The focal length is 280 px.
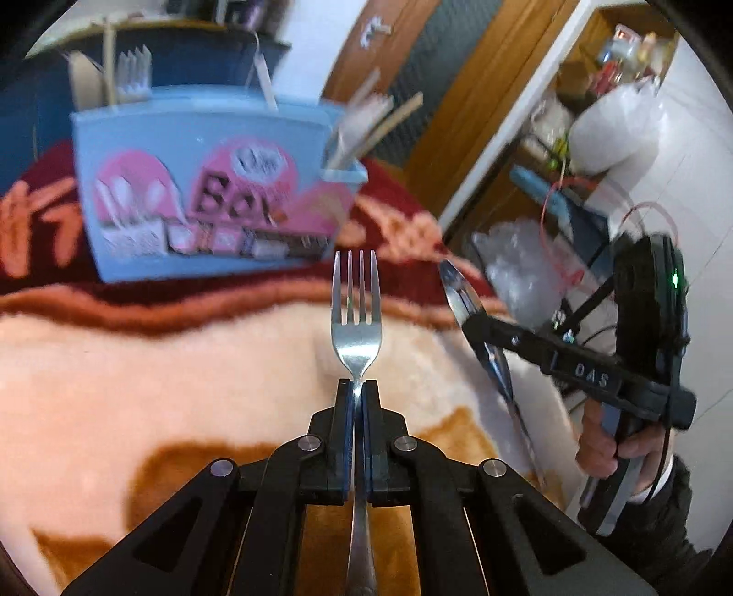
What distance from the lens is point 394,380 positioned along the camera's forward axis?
6.95 inches

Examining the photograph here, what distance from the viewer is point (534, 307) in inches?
15.94

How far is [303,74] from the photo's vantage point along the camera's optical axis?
102.6 centimetres

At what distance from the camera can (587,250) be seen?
298 millimetres

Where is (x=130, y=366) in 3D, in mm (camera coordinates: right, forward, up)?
(-119, 110, -27)

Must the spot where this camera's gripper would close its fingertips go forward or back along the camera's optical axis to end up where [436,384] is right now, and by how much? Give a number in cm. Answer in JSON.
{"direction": "forward", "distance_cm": 5.8}

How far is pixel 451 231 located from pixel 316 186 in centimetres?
58.8

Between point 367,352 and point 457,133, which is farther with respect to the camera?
point 457,133

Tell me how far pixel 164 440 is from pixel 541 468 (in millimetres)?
260

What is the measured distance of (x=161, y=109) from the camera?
78 millimetres

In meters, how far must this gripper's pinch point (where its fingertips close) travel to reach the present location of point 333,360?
0.042

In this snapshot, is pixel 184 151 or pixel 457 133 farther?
pixel 457 133

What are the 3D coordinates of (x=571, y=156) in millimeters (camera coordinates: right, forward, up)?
(548, 493, 408)

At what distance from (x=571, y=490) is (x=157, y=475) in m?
0.309

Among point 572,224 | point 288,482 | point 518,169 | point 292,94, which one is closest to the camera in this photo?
point 288,482

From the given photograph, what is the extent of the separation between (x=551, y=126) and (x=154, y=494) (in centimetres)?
141.1

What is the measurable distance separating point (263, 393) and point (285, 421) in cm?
1.8

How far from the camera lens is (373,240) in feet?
0.973

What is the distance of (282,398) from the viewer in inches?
5.54

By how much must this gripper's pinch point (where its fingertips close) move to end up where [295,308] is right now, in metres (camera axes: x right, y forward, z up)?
(-0.042, 0.049, 0.038)

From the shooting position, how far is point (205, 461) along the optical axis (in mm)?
104

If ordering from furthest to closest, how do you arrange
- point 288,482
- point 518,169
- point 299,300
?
point 518,169
point 299,300
point 288,482

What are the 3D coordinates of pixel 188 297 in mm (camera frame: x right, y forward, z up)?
(-105, 150, 10)

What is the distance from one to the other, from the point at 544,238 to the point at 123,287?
57.8 centimetres

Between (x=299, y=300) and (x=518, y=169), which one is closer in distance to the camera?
(x=299, y=300)

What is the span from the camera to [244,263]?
0.180 m

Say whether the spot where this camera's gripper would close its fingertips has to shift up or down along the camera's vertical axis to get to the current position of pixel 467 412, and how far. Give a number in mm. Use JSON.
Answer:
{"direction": "down", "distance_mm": 35}
